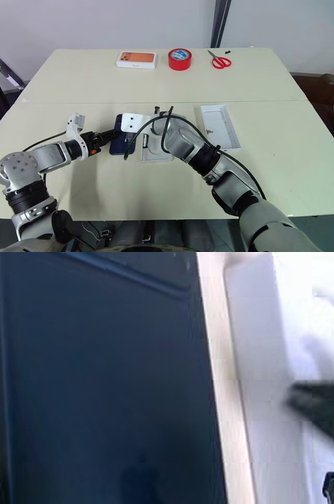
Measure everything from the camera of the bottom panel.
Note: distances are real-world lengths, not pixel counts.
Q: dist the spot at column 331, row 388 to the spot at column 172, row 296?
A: 5.2 cm
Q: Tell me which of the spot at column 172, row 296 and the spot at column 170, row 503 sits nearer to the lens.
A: the spot at column 170, row 503
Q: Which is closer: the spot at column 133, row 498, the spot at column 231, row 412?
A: the spot at column 133, row 498
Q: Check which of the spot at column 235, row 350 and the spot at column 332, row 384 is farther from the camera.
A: the spot at column 235, row 350
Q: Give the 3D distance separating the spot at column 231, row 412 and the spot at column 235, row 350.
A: 2.4 cm
